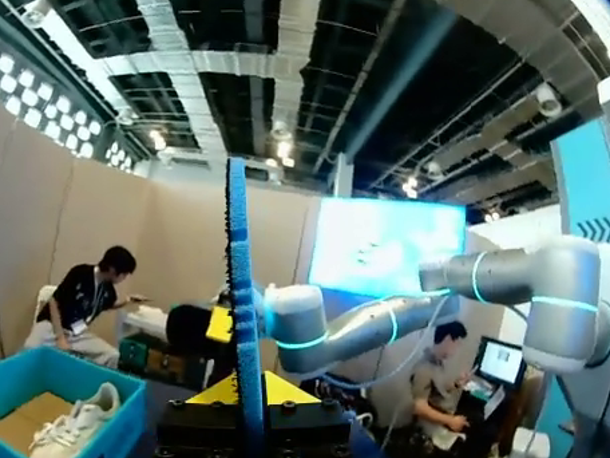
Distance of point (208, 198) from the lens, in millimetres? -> approximately 2378 millimetres
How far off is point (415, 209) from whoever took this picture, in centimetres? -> approximately 179.0 centimetres
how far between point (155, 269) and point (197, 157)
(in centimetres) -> approximately 511.4 centimetres
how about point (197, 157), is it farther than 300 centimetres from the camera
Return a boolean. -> true
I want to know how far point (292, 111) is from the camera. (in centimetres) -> approximately 514.7 centimetres
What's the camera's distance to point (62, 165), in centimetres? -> approximately 155.3 centimetres
